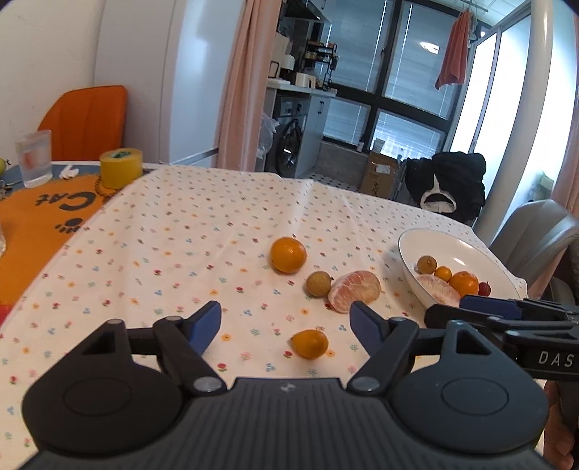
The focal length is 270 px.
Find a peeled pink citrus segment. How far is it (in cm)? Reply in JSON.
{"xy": [354, 286], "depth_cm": 26.3}
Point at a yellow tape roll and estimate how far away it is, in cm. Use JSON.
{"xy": [121, 165], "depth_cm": 36.6}
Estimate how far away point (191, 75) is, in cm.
77.8
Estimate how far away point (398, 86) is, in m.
2.198
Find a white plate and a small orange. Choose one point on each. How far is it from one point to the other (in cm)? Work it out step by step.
White plate: pixel (453, 253), depth ≈ 35.7 cm
Small orange: pixel (288, 255), depth ≈ 27.4 cm
Offset across the image ≈ 25.4 cm
Depth offset = 35.7 − 27.4 = 8.3 cm
Distance = √(offset across the image² + depth offset²) = √(25.4² + 8.3²) = 26.7 cm
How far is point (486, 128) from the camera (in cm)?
133.5
